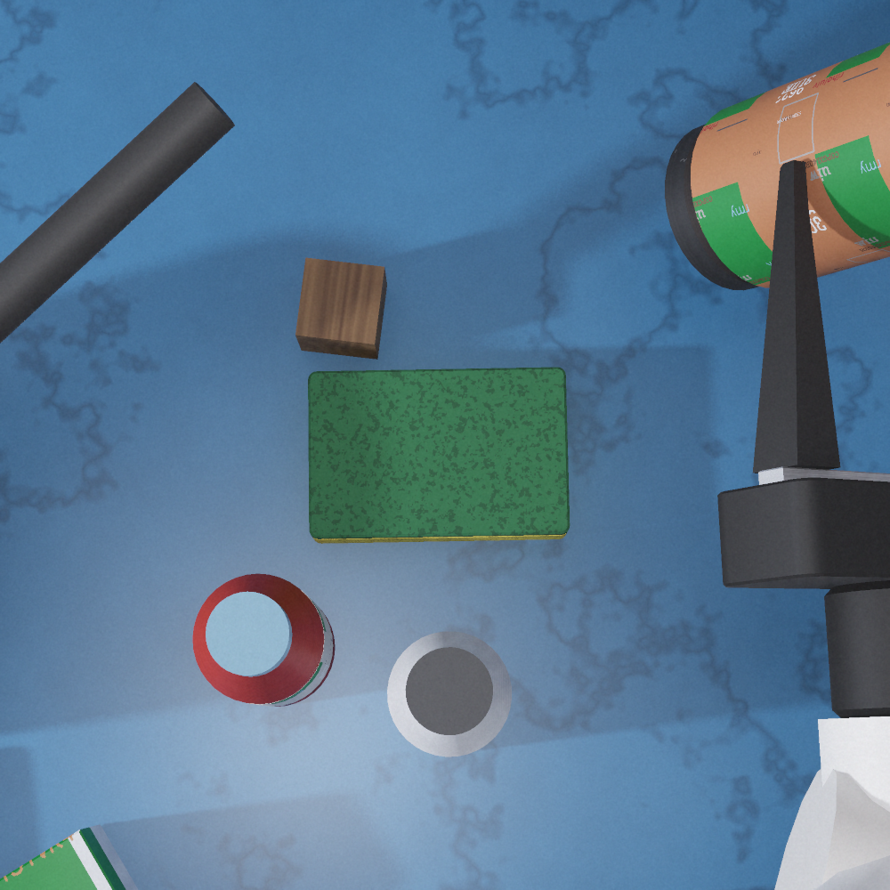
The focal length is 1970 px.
**Question:** How far is the bottle seen at 449,693 from me, looking through this camera? Reply in plain English.
**Answer:** The bottle seen at 449,693 appears at a camera distance of 67.4 cm.

**Question:** How far is point 714,185 from me, looking through this camera? Reply in plain English.
**Answer:** Point 714,185 appears at a camera distance of 74.1 cm.

**Question:** How far is point 48,149 from me, looking through this camera? Reply in plain English.
**Answer:** Point 48,149 appears at a camera distance of 85.3 cm.

**Question:** How far is the block seen at 341,308 from me, looking through this camera? Reply in plain English.
**Answer:** The block seen at 341,308 appears at a camera distance of 80.8 cm.

**Question:** How far is the jar seen at 751,155 from me, looking through this camera? Reply in plain English.
**Answer:** The jar seen at 751,155 appears at a camera distance of 72.6 cm.

**Question:** How far is the sponge seen at 438,455 from me, looking through this camera? Reply in plain English.
**Answer:** The sponge seen at 438,455 appears at a camera distance of 80.6 cm.

